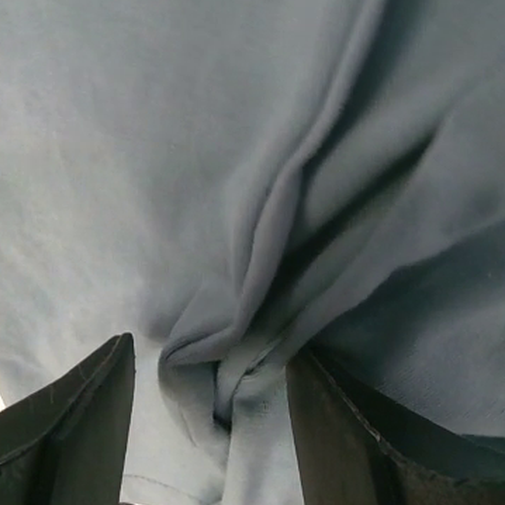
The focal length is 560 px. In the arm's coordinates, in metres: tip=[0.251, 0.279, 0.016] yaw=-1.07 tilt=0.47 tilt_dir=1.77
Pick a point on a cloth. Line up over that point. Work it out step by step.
Cloth: pixel (237, 146)
Spot straight below the gripper: (210, 341)
Gap right in the picture: about 0.003 m
Gap up in the picture: about 0.056 m
Picture right, in the arm's axes = (cos(yaw), sin(yaw)) = (cos(-1.07), sin(-1.07)) = (0.480, -0.877)
Picture up, in the arm's axes = (-sin(yaw), cos(yaw)) = (0.877, 0.480)
Move = gap right * picture right + gap up * picture up = 0.003 * (0.480, -0.877) + 0.056 * (0.877, 0.480) = (0.051, 0.024) m
New position = tip + move = (0.251, 0.279) + (0.051, 0.024) = (0.302, 0.303) m
Length of the move = sqrt(0.051^2 + 0.024^2) = 0.056 m
Already lined up (within 0.02 m)? 0.056 >= 0.02, so no
